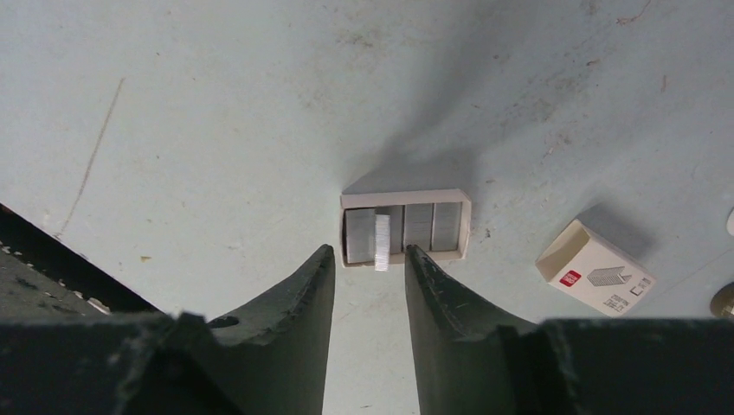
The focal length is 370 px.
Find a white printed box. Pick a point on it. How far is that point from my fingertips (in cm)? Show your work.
Where the fingertips would meet: pixel (368, 253), depth ≈ 14.9 cm
White printed box: pixel (582, 264), depth ≈ 17.6 cm
Forward = object depth - fingertip depth = 17.6 - 14.9 = 2.7 cm
Right of the fingertips ≈ 10.2 cm
Down from the fingertips ≈ 0.9 cm
Distance = sqrt(forward^2 + right^2 + down^2) = sqrt(2.7^2 + 10.2^2 + 0.9^2) = 10.6 cm
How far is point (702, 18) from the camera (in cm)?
14.9
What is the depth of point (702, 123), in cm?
17.0
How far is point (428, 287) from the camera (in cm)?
9.7
